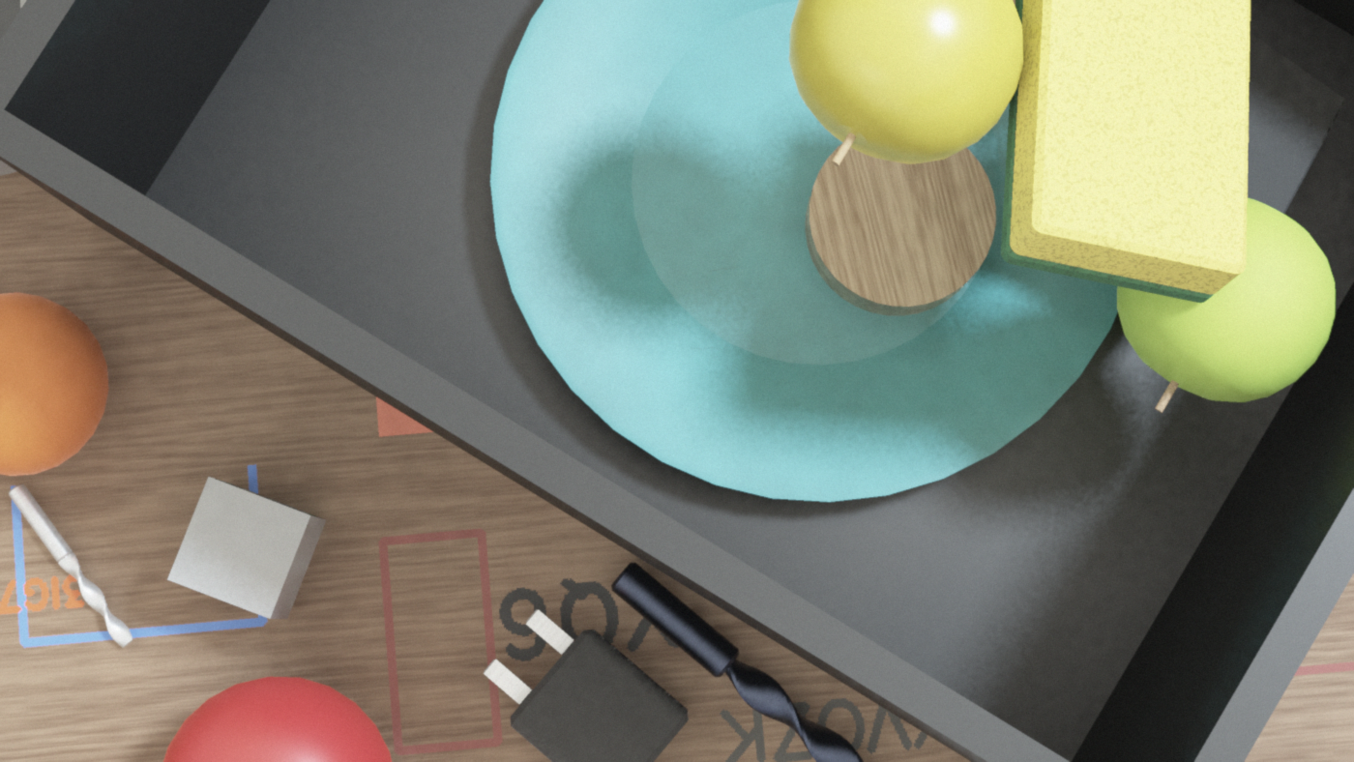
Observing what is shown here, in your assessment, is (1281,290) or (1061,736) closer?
(1281,290)

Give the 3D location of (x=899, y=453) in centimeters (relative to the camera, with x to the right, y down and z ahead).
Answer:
(7.6, 2.5, 81.6)

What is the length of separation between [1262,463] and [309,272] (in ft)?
1.09

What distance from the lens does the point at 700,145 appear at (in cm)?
83.8

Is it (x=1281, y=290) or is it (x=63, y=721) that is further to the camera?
(x=63, y=721)

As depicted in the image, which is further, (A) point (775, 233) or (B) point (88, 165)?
(A) point (775, 233)

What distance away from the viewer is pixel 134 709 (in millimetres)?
825

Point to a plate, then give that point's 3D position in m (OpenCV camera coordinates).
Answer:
(721,278), at (0.015, -0.035, 0.833)

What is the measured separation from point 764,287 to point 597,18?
110 millimetres

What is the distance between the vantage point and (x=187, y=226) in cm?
67.0

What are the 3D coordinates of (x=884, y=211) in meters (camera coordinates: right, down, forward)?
(0.070, -0.057, 0.810)

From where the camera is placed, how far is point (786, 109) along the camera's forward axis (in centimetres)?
83.9

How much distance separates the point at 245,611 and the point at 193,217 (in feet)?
0.46

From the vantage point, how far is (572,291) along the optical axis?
823 millimetres

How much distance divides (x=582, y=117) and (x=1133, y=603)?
0.25m

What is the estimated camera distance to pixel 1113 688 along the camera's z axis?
2.703 ft

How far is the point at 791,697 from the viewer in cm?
82.6

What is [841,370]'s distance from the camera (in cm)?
82.9
